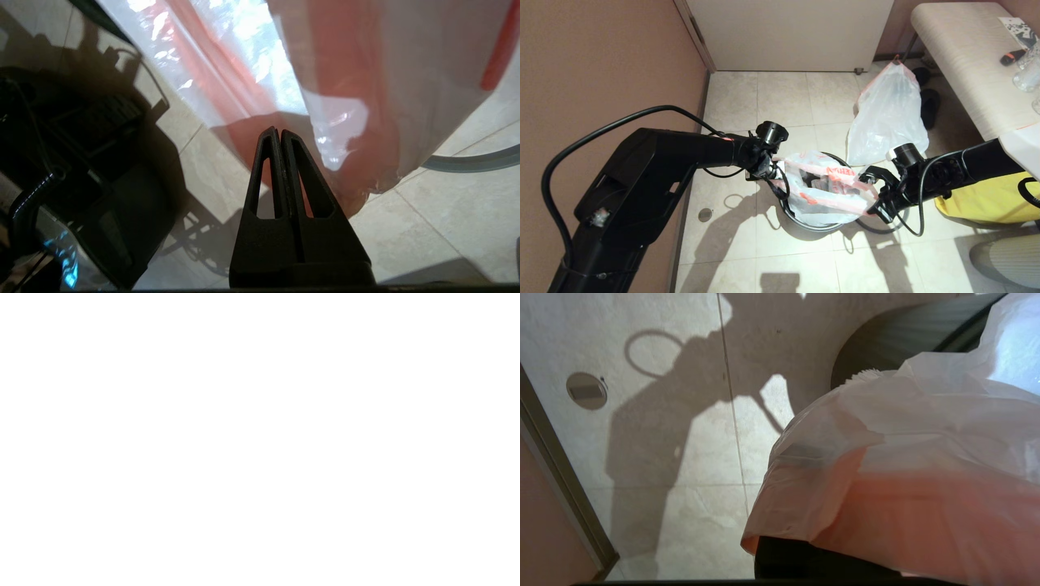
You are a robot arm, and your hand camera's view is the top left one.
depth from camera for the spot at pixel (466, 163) Around 14.4 inches.
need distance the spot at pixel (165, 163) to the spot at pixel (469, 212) 22.3 inches or so.
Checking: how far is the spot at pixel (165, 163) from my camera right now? Its depth is about 23.0 inches.
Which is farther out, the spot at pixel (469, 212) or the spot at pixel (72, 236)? That's the spot at pixel (469, 212).
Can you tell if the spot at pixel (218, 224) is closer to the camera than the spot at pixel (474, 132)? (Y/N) N.
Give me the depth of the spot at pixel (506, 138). The depth is 13.3 inches.
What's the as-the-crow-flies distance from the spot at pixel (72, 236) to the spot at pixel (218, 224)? The distance is about 13.0 inches.
